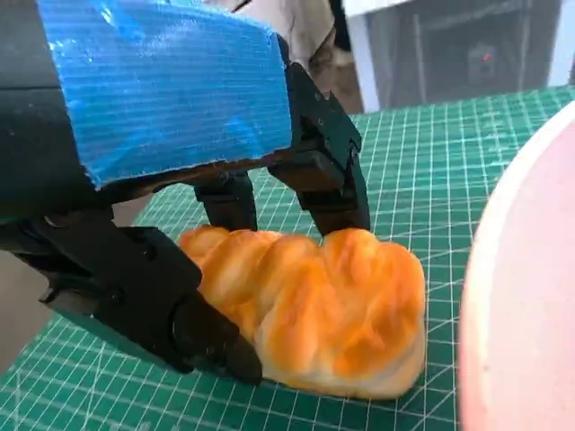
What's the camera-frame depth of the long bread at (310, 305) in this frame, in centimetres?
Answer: 11.7 centimetres.
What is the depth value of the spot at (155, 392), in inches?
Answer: 6.2 inches.
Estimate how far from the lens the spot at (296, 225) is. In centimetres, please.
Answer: 21.3 centimetres.
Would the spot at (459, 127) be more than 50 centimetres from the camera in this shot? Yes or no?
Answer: No.
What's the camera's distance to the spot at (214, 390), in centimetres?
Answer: 15.0 centimetres.
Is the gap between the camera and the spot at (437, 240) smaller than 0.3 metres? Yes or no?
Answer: Yes.
